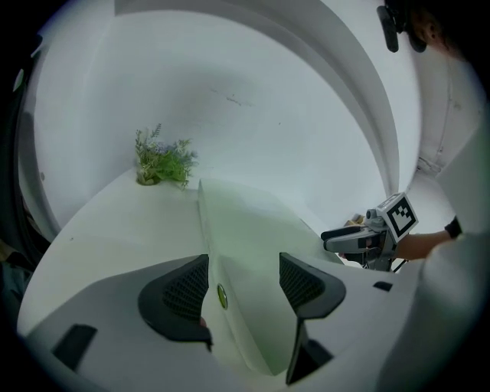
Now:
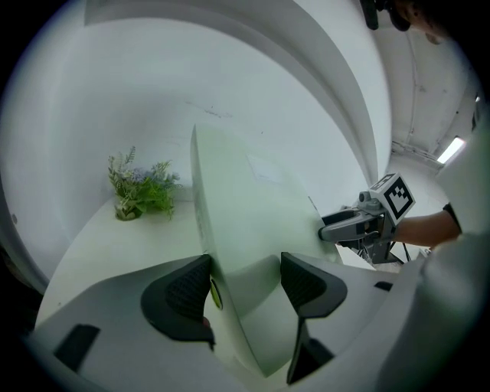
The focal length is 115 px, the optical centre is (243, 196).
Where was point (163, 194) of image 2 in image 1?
[180, 168]
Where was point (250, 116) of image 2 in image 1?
[270, 106]
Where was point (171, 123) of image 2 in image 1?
[195, 106]
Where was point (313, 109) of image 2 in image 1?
[336, 107]
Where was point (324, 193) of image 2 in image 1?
[337, 195]
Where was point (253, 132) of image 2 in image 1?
[270, 122]
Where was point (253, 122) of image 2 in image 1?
[271, 112]
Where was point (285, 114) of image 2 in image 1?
[306, 108]
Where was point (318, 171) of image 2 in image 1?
[334, 172]
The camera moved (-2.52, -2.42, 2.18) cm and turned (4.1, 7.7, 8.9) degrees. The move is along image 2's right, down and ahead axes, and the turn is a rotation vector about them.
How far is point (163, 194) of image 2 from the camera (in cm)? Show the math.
Same point in image 1: (180, 168)
Lens distortion: too large to triangulate
Depth by eye ~ 25.1 cm
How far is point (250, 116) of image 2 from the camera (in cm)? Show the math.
Same point in image 1: (270, 106)
Lens distortion: too large to triangulate
Depth by eye ~ 32.9 cm
